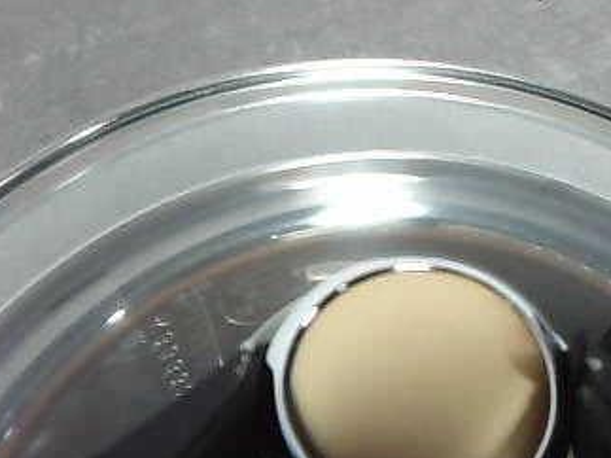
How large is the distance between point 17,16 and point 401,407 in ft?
1.400

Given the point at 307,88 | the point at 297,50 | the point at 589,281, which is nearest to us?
the point at 589,281

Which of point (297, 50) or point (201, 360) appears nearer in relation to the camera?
point (201, 360)

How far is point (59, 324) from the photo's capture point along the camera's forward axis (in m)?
0.180

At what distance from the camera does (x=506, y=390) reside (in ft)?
0.371

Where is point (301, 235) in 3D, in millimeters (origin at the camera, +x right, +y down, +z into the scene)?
(-1, 1, 185)

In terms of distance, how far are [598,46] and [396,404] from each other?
0.385 m

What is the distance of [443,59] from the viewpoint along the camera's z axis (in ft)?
1.471

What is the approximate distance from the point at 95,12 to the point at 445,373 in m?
0.411

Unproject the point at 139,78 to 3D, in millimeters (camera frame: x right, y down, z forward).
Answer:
(-84, -77, 451)

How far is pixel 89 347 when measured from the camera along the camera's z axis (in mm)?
179

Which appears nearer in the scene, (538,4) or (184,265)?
(184,265)

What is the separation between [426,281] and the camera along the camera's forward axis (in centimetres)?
12.1

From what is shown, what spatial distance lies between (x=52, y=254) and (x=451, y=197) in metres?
0.084

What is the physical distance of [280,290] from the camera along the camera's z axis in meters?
0.181

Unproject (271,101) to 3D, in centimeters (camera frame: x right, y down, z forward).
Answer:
(-0.8, -2.9, 19.7)

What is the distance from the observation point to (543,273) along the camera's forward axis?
0.178 m

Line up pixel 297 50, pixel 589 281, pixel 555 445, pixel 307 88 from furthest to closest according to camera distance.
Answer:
pixel 297 50 > pixel 307 88 > pixel 589 281 > pixel 555 445

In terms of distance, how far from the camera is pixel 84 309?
181 millimetres

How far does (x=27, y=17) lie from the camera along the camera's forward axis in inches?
18.92

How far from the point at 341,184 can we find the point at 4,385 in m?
0.077

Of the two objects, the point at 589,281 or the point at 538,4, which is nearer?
the point at 589,281
